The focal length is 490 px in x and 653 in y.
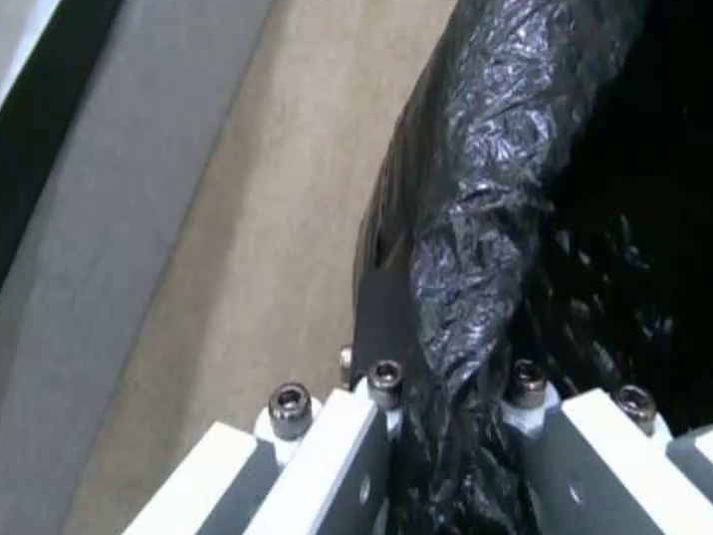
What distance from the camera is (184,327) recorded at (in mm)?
533

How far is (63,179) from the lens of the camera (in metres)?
0.403

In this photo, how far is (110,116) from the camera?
1.430ft

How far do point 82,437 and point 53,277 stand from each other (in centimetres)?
13.9

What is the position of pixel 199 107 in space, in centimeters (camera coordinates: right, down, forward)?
(-17.7, -13.7, 56.2)

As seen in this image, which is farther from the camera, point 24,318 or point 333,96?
point 333,96

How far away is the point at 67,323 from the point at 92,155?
112 millimetres

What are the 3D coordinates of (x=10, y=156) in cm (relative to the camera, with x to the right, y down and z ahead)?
(-22.9, -5.5, 33.5)

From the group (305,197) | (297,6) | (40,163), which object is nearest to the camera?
(40,163)

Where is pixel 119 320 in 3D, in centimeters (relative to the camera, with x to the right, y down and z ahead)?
(-23.7, 4.0, 50.7)

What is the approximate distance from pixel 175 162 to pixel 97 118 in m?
0.120

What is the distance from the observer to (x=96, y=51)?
16.07 inches

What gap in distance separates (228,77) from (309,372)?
300 millimetres

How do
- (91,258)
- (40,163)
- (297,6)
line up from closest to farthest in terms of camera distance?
1. (40,163)
2. (91,258)
3. (297,6)

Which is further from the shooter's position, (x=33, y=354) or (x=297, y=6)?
(x=297, y=6)

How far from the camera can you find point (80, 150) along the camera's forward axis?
0.413 m

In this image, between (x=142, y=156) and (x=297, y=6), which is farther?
(x=297, y=6)

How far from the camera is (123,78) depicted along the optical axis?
44.3cm

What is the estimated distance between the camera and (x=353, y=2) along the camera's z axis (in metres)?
0.654

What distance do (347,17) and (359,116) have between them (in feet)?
0.427

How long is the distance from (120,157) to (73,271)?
87 millimetres

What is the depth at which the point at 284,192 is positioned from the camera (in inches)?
22.36

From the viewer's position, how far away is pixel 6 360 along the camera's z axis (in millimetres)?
389
